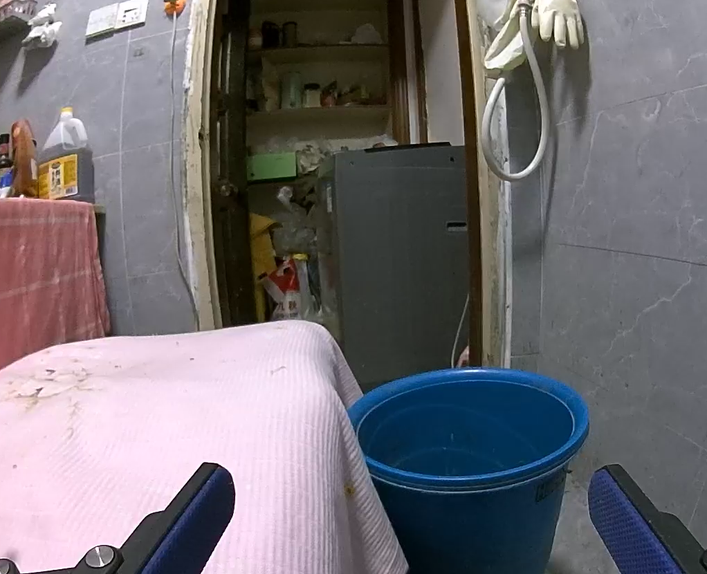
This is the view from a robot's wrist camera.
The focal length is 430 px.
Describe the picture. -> An open gripper faces a blue bucket beside a pink cloth-covered surface, with a doorway to a cluttered storage space behind and grey tiled walls on both sides.
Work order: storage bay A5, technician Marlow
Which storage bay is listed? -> A5
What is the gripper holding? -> Nothing
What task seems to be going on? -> Unclear; perhaps approaching a bucket
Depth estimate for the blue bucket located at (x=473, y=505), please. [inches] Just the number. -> 12.3
